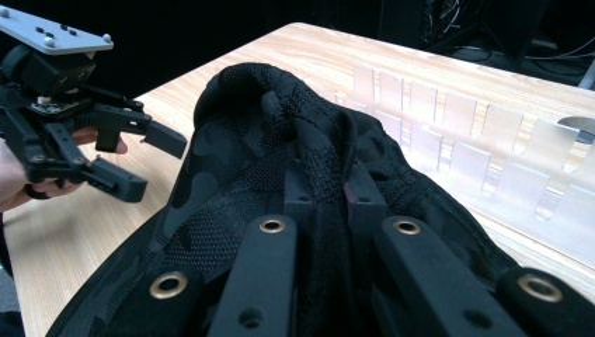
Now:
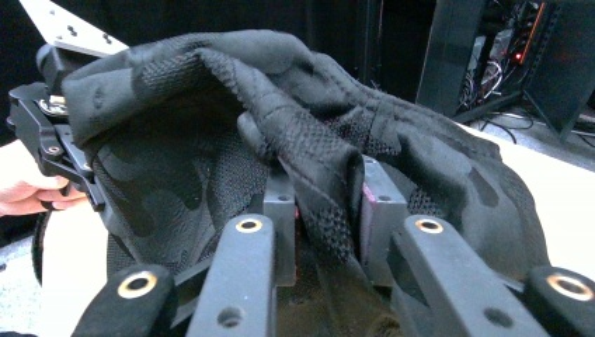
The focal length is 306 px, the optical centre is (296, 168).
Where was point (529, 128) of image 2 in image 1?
[488, 59]
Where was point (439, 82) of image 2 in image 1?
[399, 19]
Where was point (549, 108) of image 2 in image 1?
[504, 36]
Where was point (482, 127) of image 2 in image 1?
hidden
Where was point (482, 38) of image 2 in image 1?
out of view
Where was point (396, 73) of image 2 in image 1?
[355, 15]
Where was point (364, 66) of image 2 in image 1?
[322, 10]
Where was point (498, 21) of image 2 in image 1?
out of view
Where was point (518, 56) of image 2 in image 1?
out of view
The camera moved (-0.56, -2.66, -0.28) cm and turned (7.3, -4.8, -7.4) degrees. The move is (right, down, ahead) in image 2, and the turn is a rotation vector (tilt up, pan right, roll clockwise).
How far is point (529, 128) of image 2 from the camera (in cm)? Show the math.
In image 1: (488, 59)
Lens distortion: small
Corrected for the turn = (488, 59) rotated by (-7.3, 4.8, 7.4) degrees = (529, 124)
Disparity in y = 124 - 128 = -4 px, too small to triangulate
Estimated depth ≈ 163.0 cm
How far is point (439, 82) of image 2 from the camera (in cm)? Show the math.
In image 1: (399, 19)
Lens distortion: small
Corrected for the turn = (399, 19) rotated by (-7.3, 4.8, 7.4) degrees = (438, 76)
Disparity in y = 76 - 82 = -6 px, too small to triangulate
Estimated depth ≈ 138.5 cm
